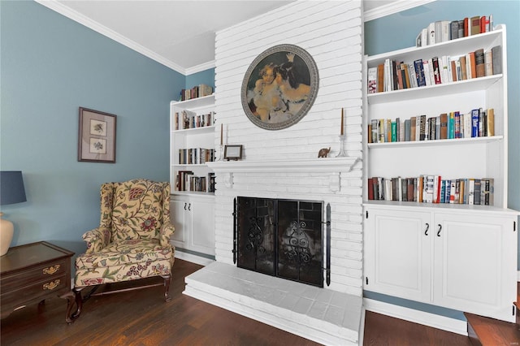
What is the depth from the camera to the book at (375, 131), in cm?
219.7
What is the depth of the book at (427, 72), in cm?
198.9
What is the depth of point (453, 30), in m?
1.877
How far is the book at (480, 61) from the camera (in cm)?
181.3
